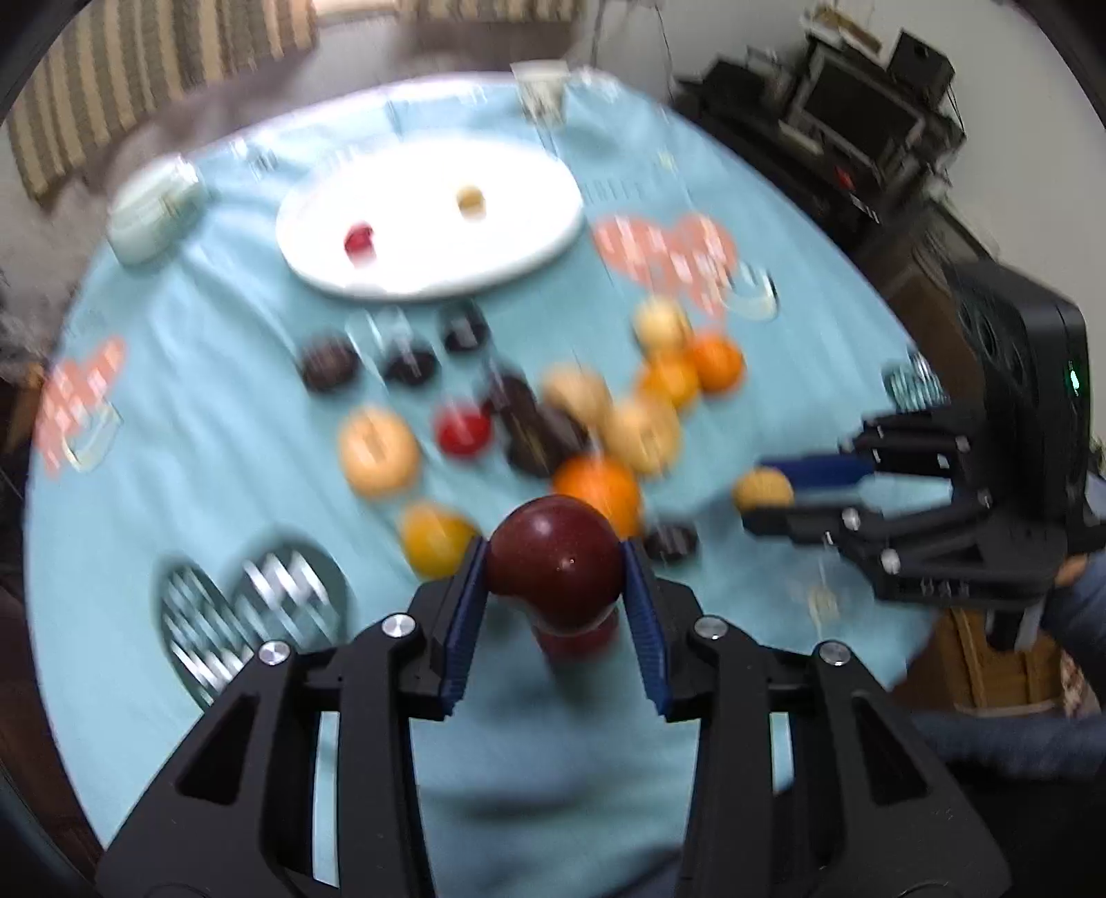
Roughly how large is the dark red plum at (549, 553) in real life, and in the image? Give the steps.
True size ≈ 3.7 cm
Opposite edges: (500, 524), (619, 595)
Apparent size = √((619 − 500)² + (595 − 524)²) = 139 px
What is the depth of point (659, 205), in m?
0.37
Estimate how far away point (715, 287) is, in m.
0.33
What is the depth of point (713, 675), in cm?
6.7
